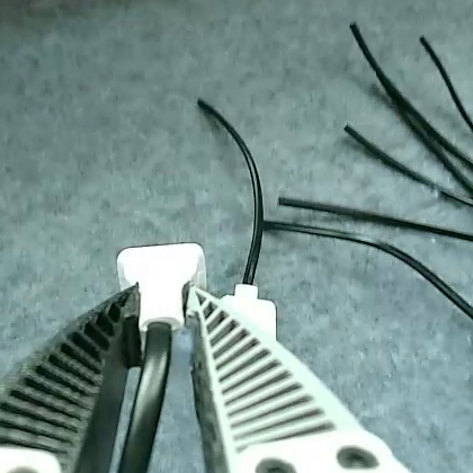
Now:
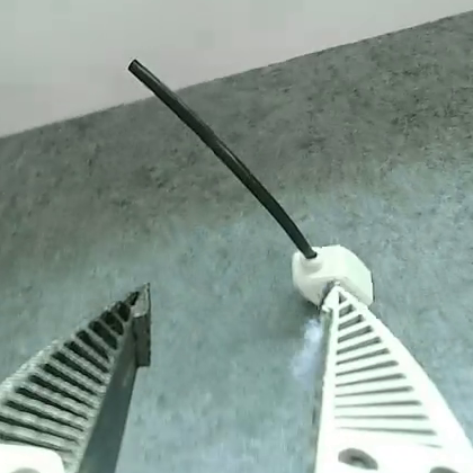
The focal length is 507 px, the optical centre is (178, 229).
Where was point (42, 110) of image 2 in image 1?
out of view
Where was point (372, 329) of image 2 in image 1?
on the gripper
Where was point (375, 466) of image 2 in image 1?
on the gripper
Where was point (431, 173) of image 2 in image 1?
out of view
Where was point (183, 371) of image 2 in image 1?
[1, 158]
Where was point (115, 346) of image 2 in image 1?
on the gripper
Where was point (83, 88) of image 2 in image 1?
out of view
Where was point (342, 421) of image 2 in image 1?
on the gripper
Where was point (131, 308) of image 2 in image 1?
on the gripper
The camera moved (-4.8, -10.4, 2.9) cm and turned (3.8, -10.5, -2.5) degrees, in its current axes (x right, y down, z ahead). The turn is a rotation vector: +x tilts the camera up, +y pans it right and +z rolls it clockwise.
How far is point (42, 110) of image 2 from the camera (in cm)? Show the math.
Match in image 1: out of view, so can't triangulate
Depth ≈ 35.1 cm
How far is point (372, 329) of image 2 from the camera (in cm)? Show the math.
Match in image 1: it moves with the camera, so can't triangulate
Depth ≈ 9.6 cm
